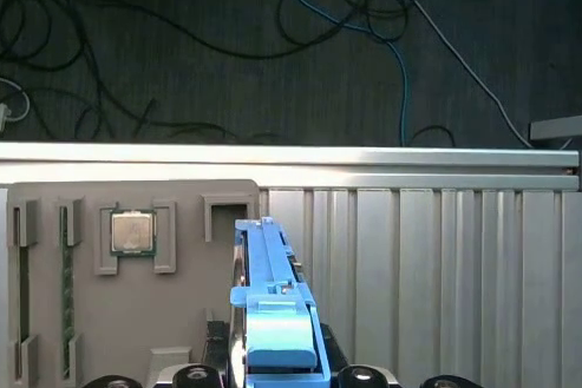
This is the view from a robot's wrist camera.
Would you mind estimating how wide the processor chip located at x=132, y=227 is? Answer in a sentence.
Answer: The breadth of the processor chip located at x=132, y=227 is about 3.5 centimetres.
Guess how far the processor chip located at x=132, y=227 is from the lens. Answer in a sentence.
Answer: The processor chip located at x=132, y=227 lies at roughly 37.7 centimetres from the camera.
